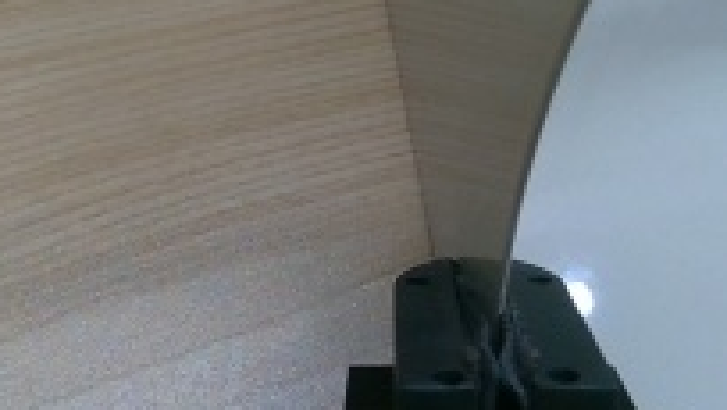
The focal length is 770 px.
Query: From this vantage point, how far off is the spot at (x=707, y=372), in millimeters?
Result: 115
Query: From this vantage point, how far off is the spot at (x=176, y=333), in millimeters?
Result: 112
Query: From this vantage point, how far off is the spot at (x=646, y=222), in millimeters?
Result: 132
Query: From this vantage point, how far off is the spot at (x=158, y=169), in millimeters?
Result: 129
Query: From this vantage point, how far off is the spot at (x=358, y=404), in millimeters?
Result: 82
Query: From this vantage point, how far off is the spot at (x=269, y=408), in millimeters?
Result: 106
